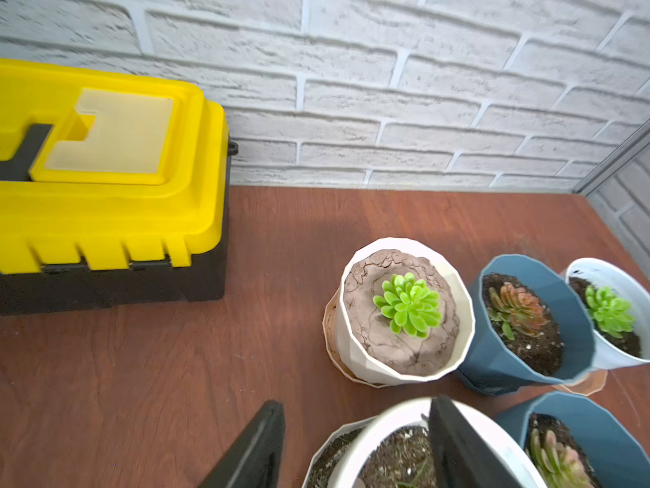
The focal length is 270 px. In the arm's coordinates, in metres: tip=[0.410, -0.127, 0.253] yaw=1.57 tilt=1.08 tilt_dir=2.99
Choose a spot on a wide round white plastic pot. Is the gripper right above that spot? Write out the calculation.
Wide round white plastic pot: pixel (369, 368)
Going straight down, the gripper lands at: (301, 435)
Offset right in the picture ≈ 0.047 m
Offset up in the picture ≈ 0.044 m
Picture right, in the arm's axes = (cos(yaw), sin(yaw)) = (cos(1.57), sin(1.57)) = (0.001, 1.000)
Picture up, in the arm's axes = (-sin(yaw), cos(yaw)) = (-1.000, 0.001)
Move = offset right · picture right + offset up · picture up = 0.047 · (0.001, 1.000) + 0.044 · (-1.000, 0.001) = (-0.044, 0.047) m
Target = tip + move = (0.410, -0.127) + (-0.044, 0.047) = (0.366, -0.080) m
Length of the move = √((-0.044)² + 0.047²) = 0.064 m
Lined up (within 0.02 m)? 0.064 ≥ 0.02, so no
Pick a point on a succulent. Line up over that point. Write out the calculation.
Succulent: pixel (407, 303)
Going straight down, the gripper lands at: (301, 435)
Offset right in the picture ≈ 0.080 m
Offset up in the picture ≈ 0.096 m
Picture right, in the arm's axes = (cos(yaw), sin(yaw)) = (cos(1.57), sin(1.57)) = (0.001, 1.000)
Picture up, in the arm's axes = (-sin(yaw), cos(yaw)) = (-1.000, 0.001)
Move = offset right · picture right + offset up · picture up = 0.080 · (0.001, 1.000) + 0.096 · (-1.000, 0.001) = (-0.096, 0.080) m
Target = tip + move = (0.410, -0.127) + (-0.096, 0.080) = (0.314, -0.047) m
Length of the move = √((-0.096)² + 0.080²) = 0.125 m
Lined up already (within 0.02 m)? 0.125 ≥ 0.02, so no
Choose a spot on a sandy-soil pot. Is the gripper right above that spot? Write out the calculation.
Sandy-soil pot: pixel (493, 371)
Going straight down, the gripper lands at: (301, 435)
Offset right in the picture ≈ 0.193 m
Offset up in the picture ≈ 0.051 m
Picture right, in the arm's axes = (cos(yaw), sin(yaw)) = (cos(1.57), sin(1.57)) = (0.001, 1.000)
Picture up, in the arm's axes = (-sin(yaw), cos(yaw)) = (-1.000, 0.001)
Move = offset right · picture right + offset up · picture up = 0.193 · (0.001, 1.000) + 0.051 · (-1.000, 0.001) = (-0.051, 0.193) m
Target = tip + move = (0.410, -0.127) + (-0.051, 0.193) = (0.359, 0.066) m
Length of the move = √((-0.051)² + 0.193²) = 0.200 m
Lined up (within 0.02 m)? 0.200 ≥ 0.02, so no
